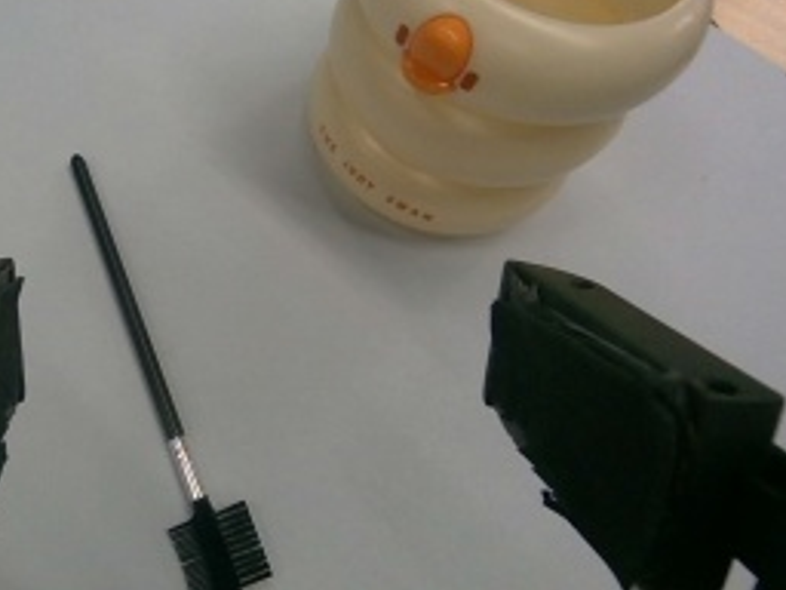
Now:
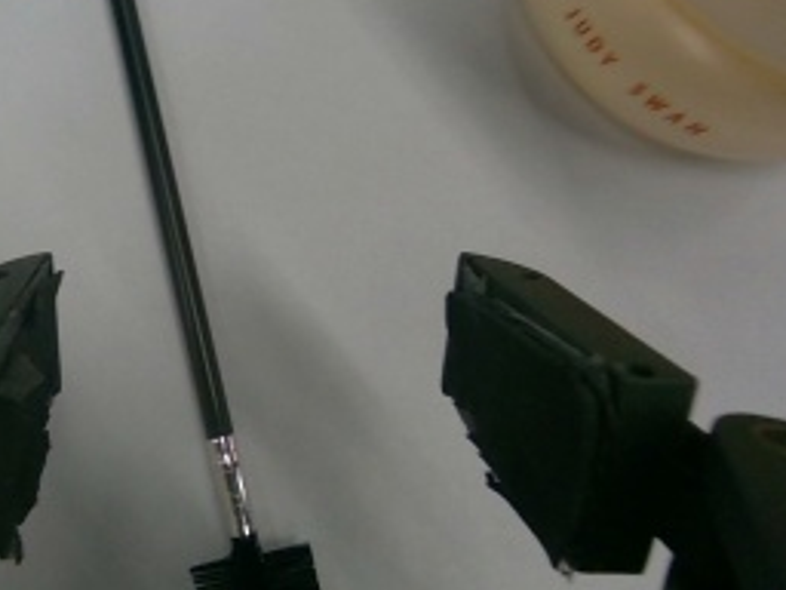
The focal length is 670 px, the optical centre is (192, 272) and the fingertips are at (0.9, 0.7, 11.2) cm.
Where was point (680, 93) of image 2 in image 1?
[410, 198]
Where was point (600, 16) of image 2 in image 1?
[358, 164]
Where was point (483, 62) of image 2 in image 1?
[308, 197]
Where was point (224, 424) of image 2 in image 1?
[177, 426]
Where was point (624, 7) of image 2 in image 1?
[368, 157]
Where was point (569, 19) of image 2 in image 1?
[345, 166]
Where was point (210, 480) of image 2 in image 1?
[173, 470]
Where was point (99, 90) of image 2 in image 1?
[76, 241]
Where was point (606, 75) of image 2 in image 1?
[372, 194]
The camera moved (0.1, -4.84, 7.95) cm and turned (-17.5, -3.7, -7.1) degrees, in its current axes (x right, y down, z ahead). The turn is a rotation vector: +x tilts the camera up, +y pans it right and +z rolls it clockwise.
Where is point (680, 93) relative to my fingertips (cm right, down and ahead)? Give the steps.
Same point in image 1: (410, 198)
Lens distortion: small
With the camera's turn undone = (410, 198) rotated by (17.5, 3.7, 7.1) degrees = (501, 7)
Disparity in x = 501 − 680 = -179 px
Pixels from centre = 501 − 192 = 309 px
Depth = (focal length × move right − pixels from centre × move ahead) ÷ disparity = (670 × 0.1 − 309 × 7.95) ÷ (-179) = (67 − 2456.55) ÷ (-179) = -2389.55 ÷ (-179) = 13.3 cm
Right of the camera = (x − centre x) × depth ÷ focal length = (680 − 192) × 13.3 ÷ 670 = 9.7 cm
Down from the camera = (y − centre y) × depth ÷ focal length = (93 − 272) × 13.3 ÷ 670 = -3.6 cm
Offset = (right, down, depth) − fingertips = (9.7, -3.6, 13.3) − (0.9, 0.7, 11.2) = (8.8, -4.3, 2.1) cm
Is that point where the fingertips would close? no
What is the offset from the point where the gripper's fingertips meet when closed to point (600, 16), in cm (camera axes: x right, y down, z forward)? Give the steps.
Same point in image 1: (358, 164)
Lens distortion: small
With the camera's turn undone = (358, 164) rotated by (17.5, 3.7, 7.1) degrees = (452, -40)
Disparity in x = 452 − 600 = -148 px
Pixels from centre = 452 − 192 = 260 px
Depth = (focal length × move right − pixels from centre × move ahead) ÷ disparity = (670 × 0.1 − 260 × 7.95) ÷ (-148) = (67 − 2067) ÷ (-148) = -2000 ÷ (-148) = 13.5 cm
Right of the camera = (x − centre x) × depth ÷ focal length = (600 − 192) × 13.5 ÷ 670 = 8.2 cm
Down from the camera = (y − centre y) × depth ÷ focal length = (16 − 272) × 13.5 ÷ 670 = -5.2 cm
Offset = (right, down, depth) − fingertips = (8.2, -5.2, 13.5) − (0.9, 0.7, 11.2) = (7.3, -5.9, 2.3) cm
Is that point where the fingertips would close? no
